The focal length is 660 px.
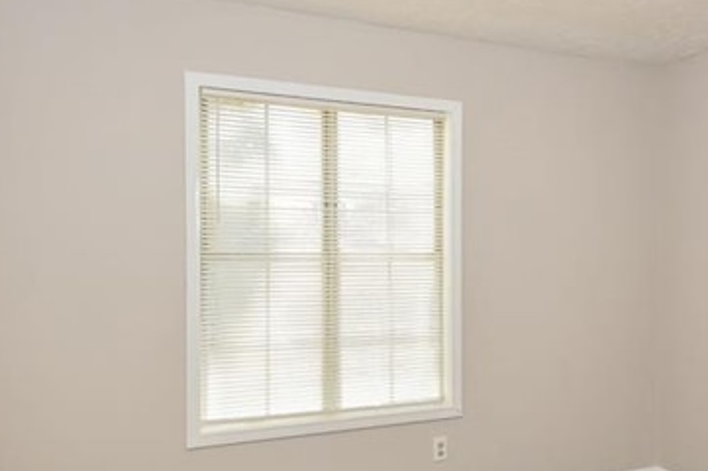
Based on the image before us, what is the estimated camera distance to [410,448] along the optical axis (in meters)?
3.44

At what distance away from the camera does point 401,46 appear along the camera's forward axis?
349 centimetres

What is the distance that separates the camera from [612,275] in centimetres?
386

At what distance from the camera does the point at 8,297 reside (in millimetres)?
2897

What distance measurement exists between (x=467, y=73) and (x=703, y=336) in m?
2.01

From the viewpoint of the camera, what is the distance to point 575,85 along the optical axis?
3813mm

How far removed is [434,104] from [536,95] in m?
0.65

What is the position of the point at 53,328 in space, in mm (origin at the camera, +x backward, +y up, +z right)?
(-2947, -397, -1244)

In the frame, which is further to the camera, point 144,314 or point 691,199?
point 691,199

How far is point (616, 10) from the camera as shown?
10.2 ft

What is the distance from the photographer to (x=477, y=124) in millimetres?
3606

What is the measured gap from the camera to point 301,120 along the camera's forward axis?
336cm

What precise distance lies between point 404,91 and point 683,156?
174 centimetres

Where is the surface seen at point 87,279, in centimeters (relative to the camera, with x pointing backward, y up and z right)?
(-300, -19, -113)

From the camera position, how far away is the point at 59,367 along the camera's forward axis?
2951mm

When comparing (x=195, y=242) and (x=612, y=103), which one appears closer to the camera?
(x=195, y=242)

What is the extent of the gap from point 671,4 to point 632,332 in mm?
1911

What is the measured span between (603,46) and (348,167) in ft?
5.26

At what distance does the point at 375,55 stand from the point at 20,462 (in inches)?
95.9

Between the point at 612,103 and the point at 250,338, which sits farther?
the point at 612,103

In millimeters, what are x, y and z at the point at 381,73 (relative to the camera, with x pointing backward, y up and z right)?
(-3447, 825, 153)
